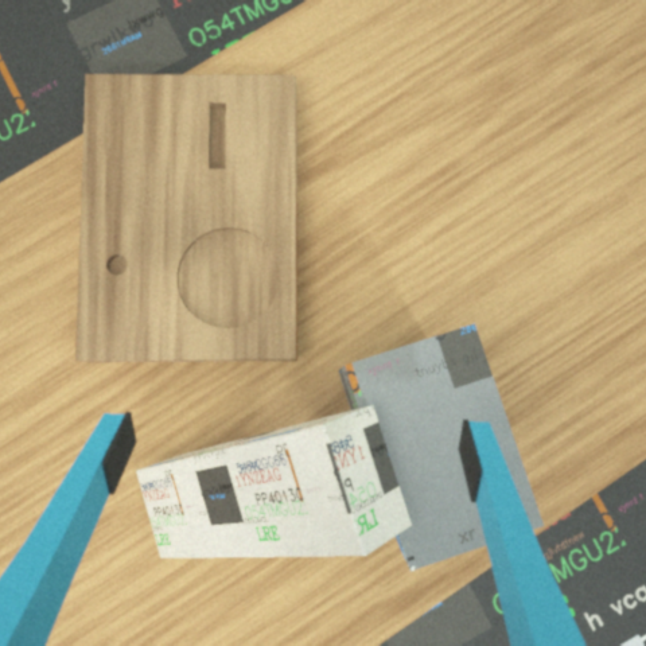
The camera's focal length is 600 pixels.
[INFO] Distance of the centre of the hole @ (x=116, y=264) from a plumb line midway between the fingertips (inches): 4.7 inches
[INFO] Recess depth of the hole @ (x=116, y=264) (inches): 0.2 inches
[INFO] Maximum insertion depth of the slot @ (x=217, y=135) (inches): 0.3 inches
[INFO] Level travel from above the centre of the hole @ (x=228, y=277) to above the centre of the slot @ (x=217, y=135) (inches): 2.9 inches
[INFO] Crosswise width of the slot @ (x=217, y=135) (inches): 0.3 inches
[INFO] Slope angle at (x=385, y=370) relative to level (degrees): 0°
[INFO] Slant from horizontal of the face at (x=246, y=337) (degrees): 0°
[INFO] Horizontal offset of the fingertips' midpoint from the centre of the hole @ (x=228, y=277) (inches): 3.0 inches
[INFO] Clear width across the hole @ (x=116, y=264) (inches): 0.4 inches
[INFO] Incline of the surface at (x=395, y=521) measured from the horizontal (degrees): 43°
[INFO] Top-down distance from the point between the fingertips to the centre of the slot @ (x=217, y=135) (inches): 5.8 inches
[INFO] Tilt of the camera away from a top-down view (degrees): 6°
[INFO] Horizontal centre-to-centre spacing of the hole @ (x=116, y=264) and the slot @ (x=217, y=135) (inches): 3.2 inches
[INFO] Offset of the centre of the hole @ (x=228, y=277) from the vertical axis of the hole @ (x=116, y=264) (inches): 2.2 inches
